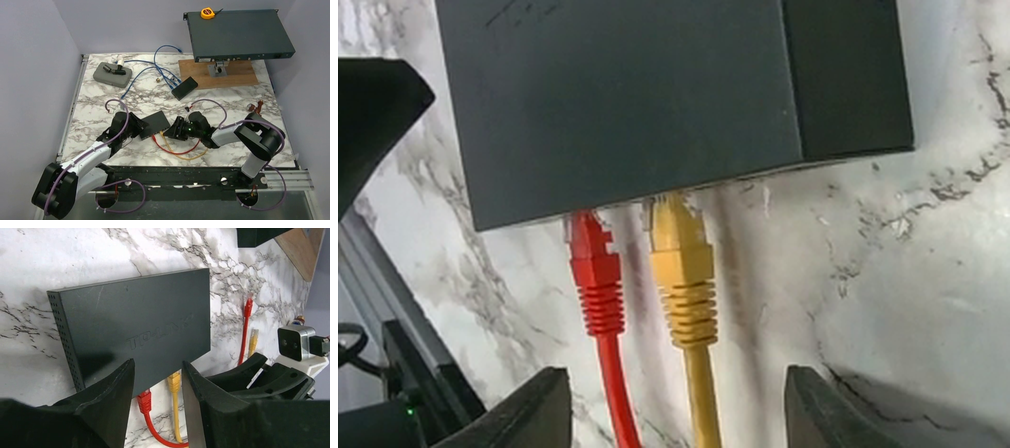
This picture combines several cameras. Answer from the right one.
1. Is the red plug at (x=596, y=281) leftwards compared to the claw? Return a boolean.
true
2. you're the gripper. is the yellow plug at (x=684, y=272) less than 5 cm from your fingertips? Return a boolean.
true
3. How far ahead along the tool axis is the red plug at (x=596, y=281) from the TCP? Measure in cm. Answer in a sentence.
Measured along the approach axis, the fingertips are short of the red plug at (x=596, y=281) by 4.6 cm.
